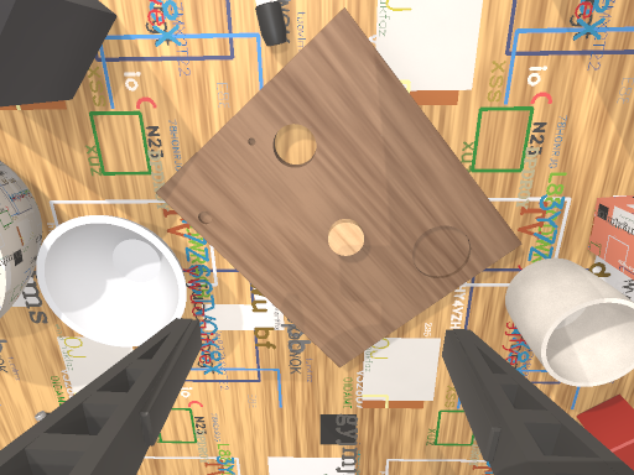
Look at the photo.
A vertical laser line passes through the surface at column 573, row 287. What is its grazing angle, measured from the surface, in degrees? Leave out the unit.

1

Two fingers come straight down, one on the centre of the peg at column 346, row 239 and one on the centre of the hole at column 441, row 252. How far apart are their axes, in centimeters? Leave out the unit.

6.7

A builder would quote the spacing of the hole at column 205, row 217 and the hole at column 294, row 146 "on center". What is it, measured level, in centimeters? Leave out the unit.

7.7

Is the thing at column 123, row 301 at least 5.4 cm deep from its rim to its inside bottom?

No

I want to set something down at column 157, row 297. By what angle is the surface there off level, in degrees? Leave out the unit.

50

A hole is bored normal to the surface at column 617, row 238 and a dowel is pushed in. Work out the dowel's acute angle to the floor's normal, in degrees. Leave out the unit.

90

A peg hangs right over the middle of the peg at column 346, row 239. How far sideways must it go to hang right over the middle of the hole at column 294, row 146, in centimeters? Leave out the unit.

6.8

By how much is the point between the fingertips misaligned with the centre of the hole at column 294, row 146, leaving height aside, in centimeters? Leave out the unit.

3.5

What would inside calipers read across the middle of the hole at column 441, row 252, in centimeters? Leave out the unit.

4.0

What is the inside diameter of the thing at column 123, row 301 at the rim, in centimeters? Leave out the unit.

8.5

